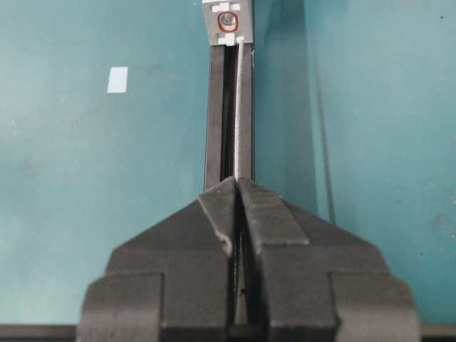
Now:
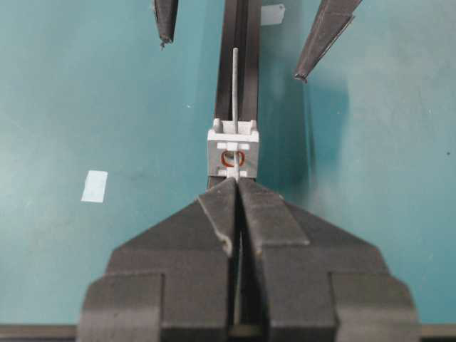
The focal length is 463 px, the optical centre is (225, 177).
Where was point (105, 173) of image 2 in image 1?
[126, 68]
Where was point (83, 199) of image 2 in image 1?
[108, 91]
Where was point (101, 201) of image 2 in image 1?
[124, 92]
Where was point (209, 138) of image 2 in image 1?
[203, 2]
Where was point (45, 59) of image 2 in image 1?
out of view
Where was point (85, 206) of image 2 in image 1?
[111, 97]
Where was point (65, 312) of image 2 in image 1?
[102, 181]
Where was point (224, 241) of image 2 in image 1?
on the gripper
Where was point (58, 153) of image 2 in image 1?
[83, 56]
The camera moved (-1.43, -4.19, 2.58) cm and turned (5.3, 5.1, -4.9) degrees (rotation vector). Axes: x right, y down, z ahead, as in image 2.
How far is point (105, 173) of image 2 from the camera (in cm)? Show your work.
Match in image 1: (126, 68)
Lens distortion: small
With the camera's turn undone = (126, 68) rotated by (-5.3, -5.1, 4.9) degrees = (92, 101)
Disparity in y = 101 - 173 = -72 px
Pixels from centre = 101 - 177 = -76 px
Depth = (focal length * move down - pixels from centre * move ahead) / disparity = (463 * (-4.19) - (-76) * 2.58) / (-72) = (-1939.97 - (-196.08)) / (-72) = -1743.89 / (-72) = 24.2 cm
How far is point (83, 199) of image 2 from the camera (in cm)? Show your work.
Match in image 1: (108, 91)
Lens distortion: small
With the camera's turn undone = (108, 91) rotated by (-5.3, -5.1, 4.9) degrees = (71, 121)
Disparity in y = 121 - 199 = -78 px
Pixels from centre = 121 - 177 = -56 px
Depth = (focal length * move down - pixels from centre * move ahead) / disparity = (463 * (-4.19) - (-56) * 2.58) / (-78) = (-1939.97 - (-144.48)) / (-78) = -1795.49 / (-78) = 23.0 cm
